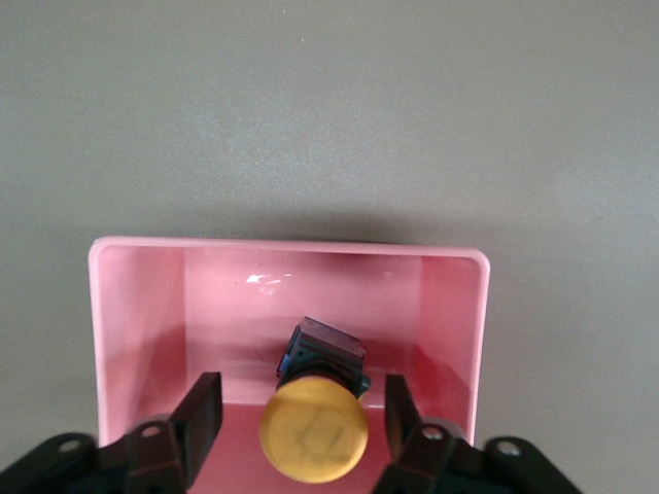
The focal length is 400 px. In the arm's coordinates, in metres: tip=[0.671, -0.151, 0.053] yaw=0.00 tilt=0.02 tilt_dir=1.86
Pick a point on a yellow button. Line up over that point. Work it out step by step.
Yellow button: pixel (314, 431)
Where the gripper would land: (305, 393)
Gap right in the picture ≈ 0.004 m
Gap up in the picture ≈ -0.002 m
Picture right, in the arm's axes = (cos(yaw), sin(yaw)) = (cos(0.00), sin(0.00)) = (1.000, 0.000)
Picture up, in the arm's axes = (-sin(yaw), cos(yaw)) = (0.000, 1.000)
Move = gap right * picture right + gap up * picture up = 0.004 * (1.000, 0.000) + (-0.002) * (0.000, 1.000) = (0.004, -0.002) m
New position = tip + move = (0.671, -0.151) + (0.004, -0.002) = (0.675, -0.153) m
Distance to move = sqrt(0.004^2 + (-0.002)^2) = 0.004 m
Lined up before moving (within 0.02 m)? 0.004 < 0.02, so yes
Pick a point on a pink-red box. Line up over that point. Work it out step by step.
Pink-red box: pixel (134, 309)
Where the gripper would land: (305, 393)
Gap right in the picture ≈ -0.072 m
Gap up in the picture ≈ 0.034 m
Picture right, in the arm's axes = (cos(yaw), sin(yaw)) = (cos(0.00), sin(0.00)) = (1.000, 0.000)
Picture up, in the arm's axes = (-sin(yaw), cos(yaw)) = (0.000, 1.000)
Move = gap right * picture right + gap up * picture up = -0.072 * (1.000, 0.000) + 0.034 * (0.000, 1.000) = (-0.072, 0.034) m
New position = tip + move = (0.671, -0.151) + (-0.072, 0.034) = (0.599, -0.117) m
Distance to move = sqrt((-0.072)^2 + 0.034^2) = 0.080 m
Lined up before moving (within 0.02 m)? 0.080 >= 0.02, so no
